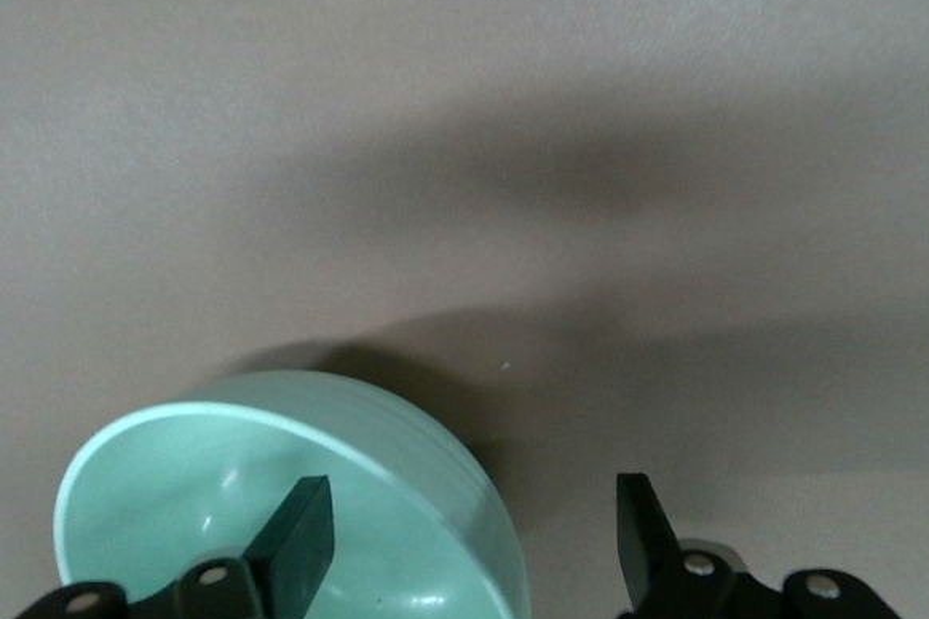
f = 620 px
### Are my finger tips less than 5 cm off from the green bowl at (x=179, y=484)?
No.

